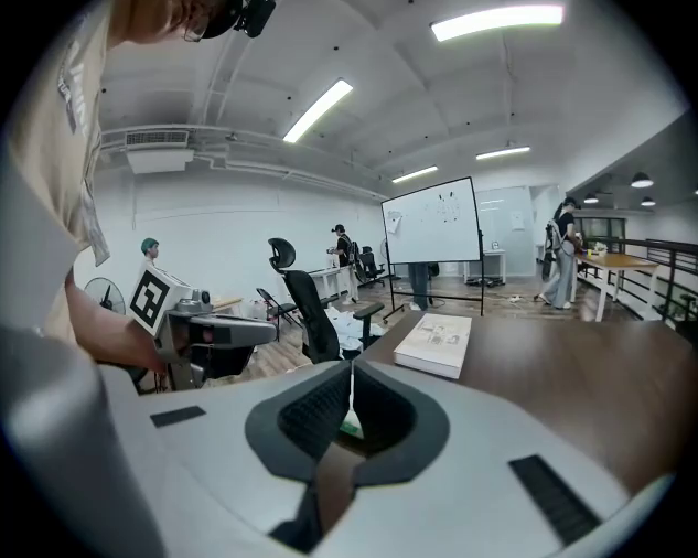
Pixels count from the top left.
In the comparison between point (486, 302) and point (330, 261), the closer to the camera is point (486, 302).
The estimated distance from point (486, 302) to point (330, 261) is 3.36 m.
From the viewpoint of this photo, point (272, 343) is 2.15 m away.
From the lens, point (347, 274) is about 3.53 m away.
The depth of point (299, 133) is 1.80 m.
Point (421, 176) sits 4.40 m from the camera.
